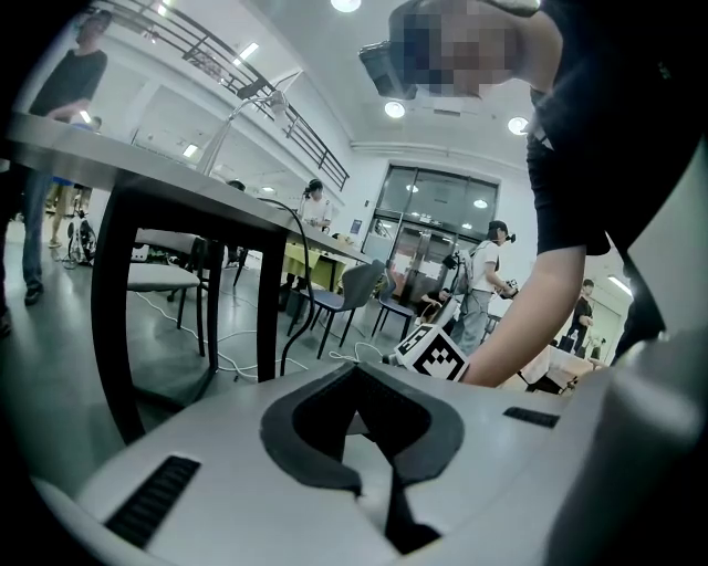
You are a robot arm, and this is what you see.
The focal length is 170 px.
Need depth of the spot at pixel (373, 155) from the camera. Its depth is about 479.4 centimetres.
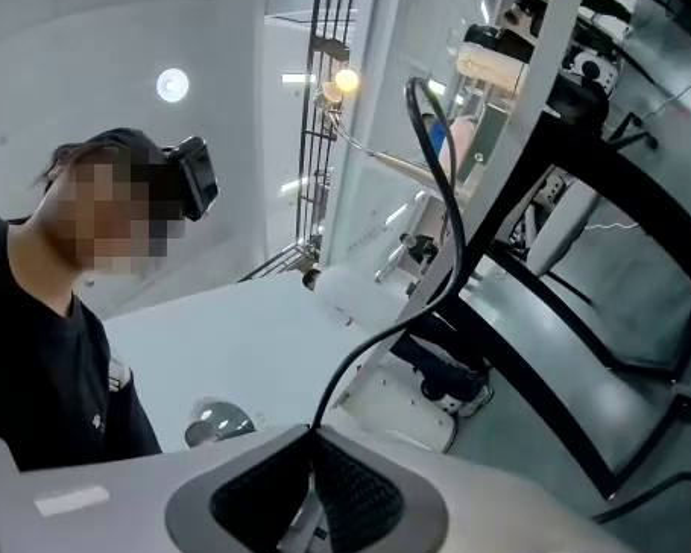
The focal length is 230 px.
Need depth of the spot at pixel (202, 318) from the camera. Its depth is about 199.1 centimetres.
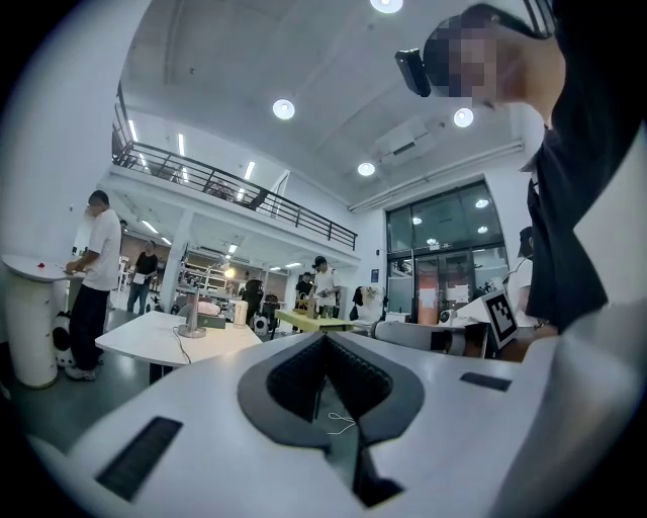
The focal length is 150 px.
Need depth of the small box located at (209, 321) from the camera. Its depth is about 76.8 centimetres.
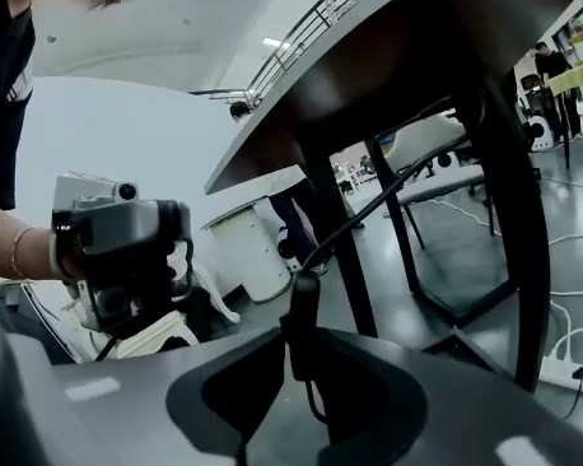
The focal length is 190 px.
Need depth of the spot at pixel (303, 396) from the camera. Its depth is about 57.5 centimetres.
